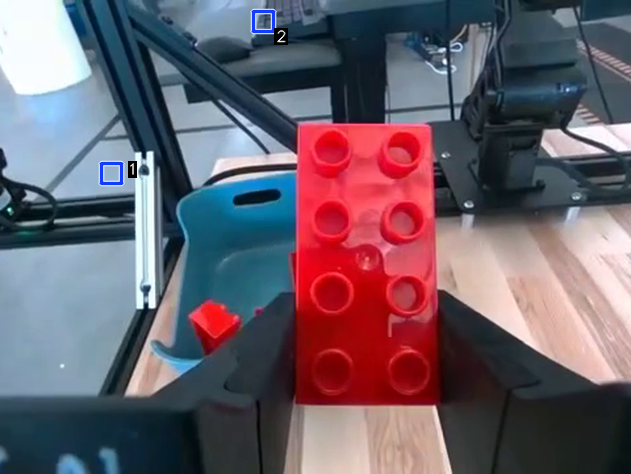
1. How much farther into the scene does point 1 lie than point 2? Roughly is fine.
160 cm
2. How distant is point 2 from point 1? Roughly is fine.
194 cm
